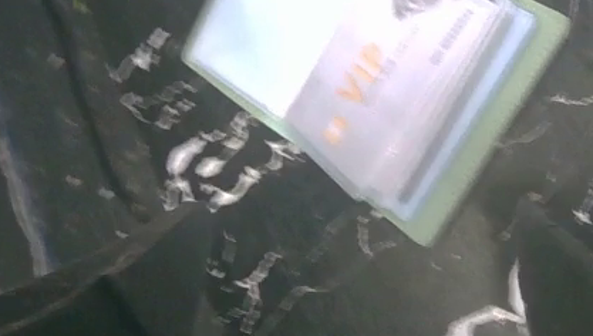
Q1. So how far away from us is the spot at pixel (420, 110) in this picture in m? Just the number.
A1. 0.24

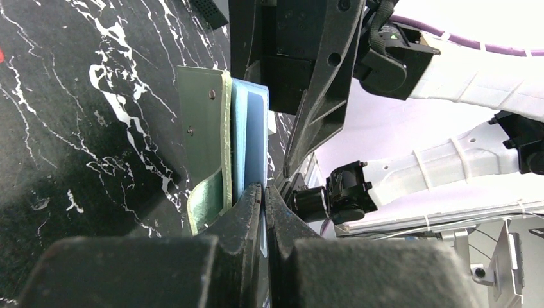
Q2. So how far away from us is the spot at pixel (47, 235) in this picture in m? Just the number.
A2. 0.15

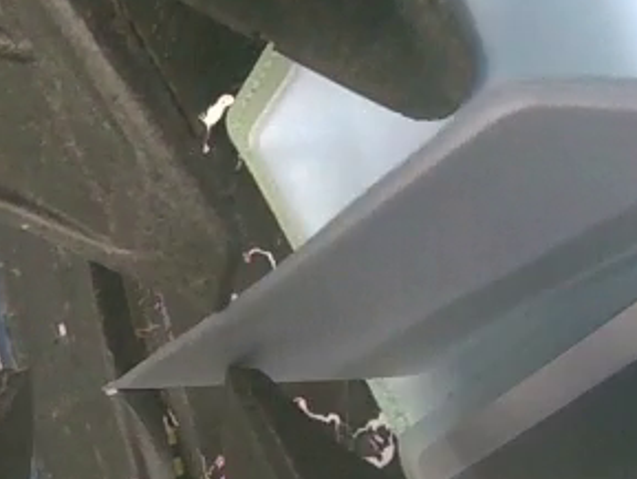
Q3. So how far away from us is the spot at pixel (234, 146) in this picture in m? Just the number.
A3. 0.20

